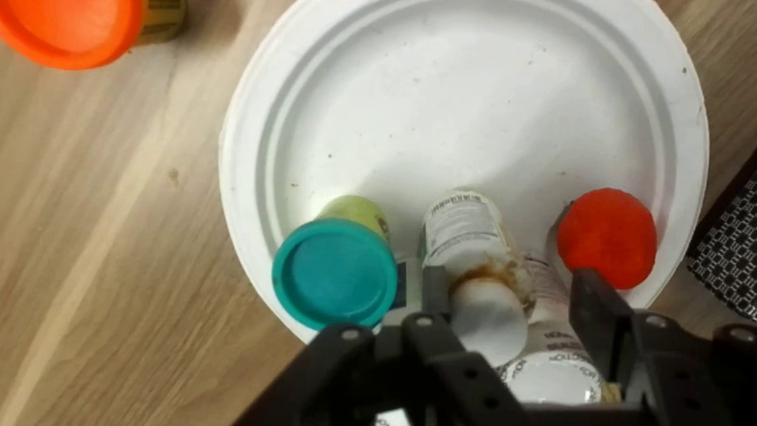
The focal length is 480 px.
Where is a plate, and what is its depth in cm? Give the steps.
Position in the image: (487, 102)
Edge pixels: (219, 175), (707, 125)
Span in pixels = √((707 − 219)² + (175 − 125)²) = 491 px
Real span ≈ 21.4 cm
Depth = focal length × real span ÷ span in pixels = 480 × 21.4 ÷ 491 = 20.9 cm
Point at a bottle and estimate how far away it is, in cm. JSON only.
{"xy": [464, 232], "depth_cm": 18.7}
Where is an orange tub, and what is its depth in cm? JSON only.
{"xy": [79, 24], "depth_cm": 16.2}
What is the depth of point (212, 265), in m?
0.25
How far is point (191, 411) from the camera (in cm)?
29.1
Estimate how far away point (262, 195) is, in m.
0.23
